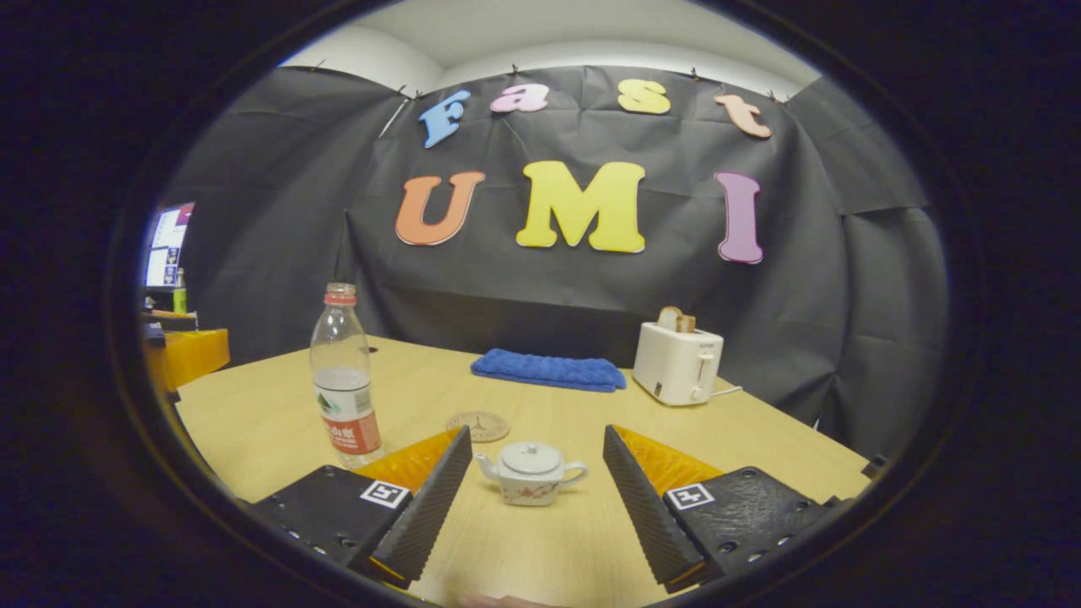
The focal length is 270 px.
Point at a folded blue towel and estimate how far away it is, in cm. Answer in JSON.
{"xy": [550, 371], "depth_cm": 64.2}
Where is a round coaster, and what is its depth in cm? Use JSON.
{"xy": [478, 426], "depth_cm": 35.8}
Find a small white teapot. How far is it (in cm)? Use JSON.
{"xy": [530, 474], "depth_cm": 19.3}
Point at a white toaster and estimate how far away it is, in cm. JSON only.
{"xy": [679, 361], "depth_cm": 46.5}
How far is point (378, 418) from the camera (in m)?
0.325
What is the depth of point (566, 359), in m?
0.736
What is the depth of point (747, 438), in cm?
30.2
